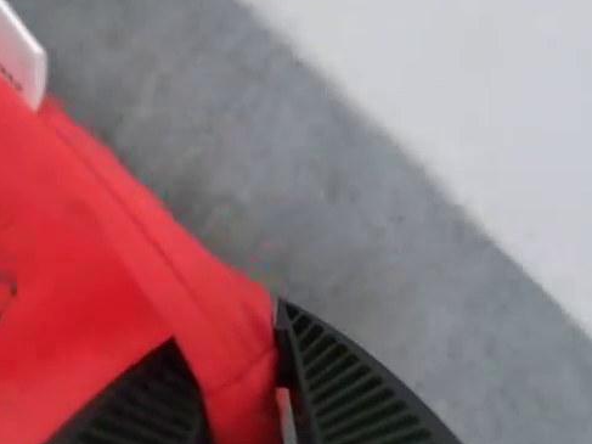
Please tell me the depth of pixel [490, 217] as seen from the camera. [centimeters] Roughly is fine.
Maybe 33 centimeters.
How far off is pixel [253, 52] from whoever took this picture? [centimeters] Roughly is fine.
It's roughly 27 centimeters from the lens.
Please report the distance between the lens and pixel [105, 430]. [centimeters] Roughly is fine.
About 9 centimeters.
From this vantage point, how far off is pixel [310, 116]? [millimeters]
Maybe 284 millimeters.
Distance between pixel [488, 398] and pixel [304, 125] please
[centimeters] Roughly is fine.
I'd say 18 centimeters.
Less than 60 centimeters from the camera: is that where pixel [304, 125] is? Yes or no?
Yes
